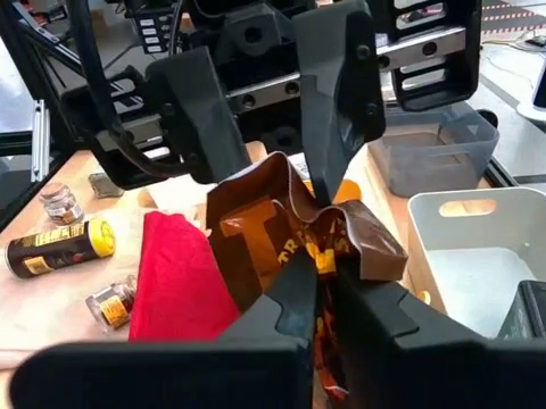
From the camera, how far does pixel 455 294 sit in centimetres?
37.4

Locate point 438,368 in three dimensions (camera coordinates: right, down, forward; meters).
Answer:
(0.020, 0.020, 0.045)

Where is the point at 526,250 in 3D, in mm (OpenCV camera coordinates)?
(276, 50, 393)

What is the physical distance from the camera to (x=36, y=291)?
0.439 metres

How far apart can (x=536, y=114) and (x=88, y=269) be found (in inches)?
111.55

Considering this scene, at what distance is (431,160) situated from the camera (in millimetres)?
471

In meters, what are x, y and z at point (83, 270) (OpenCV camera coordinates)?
(-0.234, 0.082, 0.459)

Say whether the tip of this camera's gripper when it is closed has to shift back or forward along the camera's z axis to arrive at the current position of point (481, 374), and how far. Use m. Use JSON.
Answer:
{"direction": "back", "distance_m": 0.072}

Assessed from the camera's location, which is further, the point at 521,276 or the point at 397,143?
the point at 397,143

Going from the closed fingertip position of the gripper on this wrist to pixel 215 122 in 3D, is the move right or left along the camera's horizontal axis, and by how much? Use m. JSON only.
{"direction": "left", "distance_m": 0.034}

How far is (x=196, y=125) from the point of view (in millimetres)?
143

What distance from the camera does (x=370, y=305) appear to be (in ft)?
0.230

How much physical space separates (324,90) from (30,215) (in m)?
0.603

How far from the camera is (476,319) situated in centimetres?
34.8

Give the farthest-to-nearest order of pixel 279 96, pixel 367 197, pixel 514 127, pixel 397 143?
1. pixel 514 127
2. pixel 397 143
3. pixel 367 197
4. pixel 279 96

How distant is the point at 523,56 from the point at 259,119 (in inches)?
159.61

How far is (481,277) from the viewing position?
386mm

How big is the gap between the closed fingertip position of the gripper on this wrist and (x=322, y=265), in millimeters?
15

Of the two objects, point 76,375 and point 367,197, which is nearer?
point 76,375

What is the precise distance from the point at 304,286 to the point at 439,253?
0.389 m

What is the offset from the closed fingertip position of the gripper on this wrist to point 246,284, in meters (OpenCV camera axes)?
(-0.021, 0.005, 0.001)

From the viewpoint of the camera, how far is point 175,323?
342mm

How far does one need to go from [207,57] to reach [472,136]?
1.635 ft

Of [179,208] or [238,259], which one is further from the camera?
[179,208]

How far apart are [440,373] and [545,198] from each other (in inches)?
15.86

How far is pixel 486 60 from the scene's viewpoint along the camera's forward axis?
3281mm

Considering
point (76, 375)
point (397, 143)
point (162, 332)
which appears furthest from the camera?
point (397, 143)
